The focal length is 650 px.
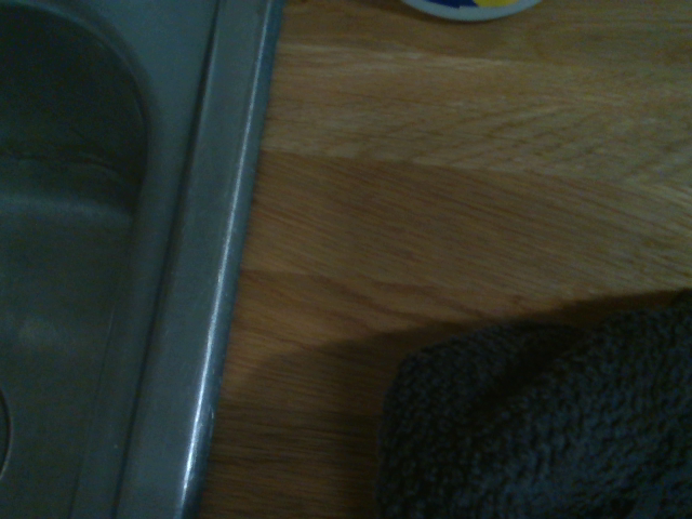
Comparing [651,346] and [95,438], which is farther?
[95,438]

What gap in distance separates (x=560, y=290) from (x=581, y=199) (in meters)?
0.039

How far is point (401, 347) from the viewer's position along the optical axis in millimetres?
249

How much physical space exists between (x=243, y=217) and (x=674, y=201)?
171 millimetres

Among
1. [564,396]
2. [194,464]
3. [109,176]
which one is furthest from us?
[109,176]

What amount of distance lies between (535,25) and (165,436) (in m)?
0.226

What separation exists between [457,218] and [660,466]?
0.113m

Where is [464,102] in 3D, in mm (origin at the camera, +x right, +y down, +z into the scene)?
(49, -64, 278)

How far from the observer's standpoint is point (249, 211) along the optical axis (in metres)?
0.262

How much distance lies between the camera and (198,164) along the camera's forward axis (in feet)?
0.866

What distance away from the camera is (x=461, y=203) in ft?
0.870

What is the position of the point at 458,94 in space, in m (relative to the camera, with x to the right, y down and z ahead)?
(0.047, -0.068, 0.279)

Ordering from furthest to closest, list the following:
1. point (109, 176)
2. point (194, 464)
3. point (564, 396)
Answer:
point (109, 176)
point (194, 464)
point (564, 396)

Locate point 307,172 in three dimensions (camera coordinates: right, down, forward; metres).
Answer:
(-0.016, -0.034, 0.271)

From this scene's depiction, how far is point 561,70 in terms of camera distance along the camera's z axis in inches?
11.09

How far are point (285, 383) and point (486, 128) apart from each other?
0.435 feet

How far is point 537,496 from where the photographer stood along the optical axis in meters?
0.179

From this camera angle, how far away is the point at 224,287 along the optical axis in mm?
247

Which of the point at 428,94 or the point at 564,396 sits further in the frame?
the point at 428,94

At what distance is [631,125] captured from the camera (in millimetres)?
274

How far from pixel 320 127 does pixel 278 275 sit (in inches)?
2.62

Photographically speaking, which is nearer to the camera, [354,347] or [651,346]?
[651,346]

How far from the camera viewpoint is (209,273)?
249 mm
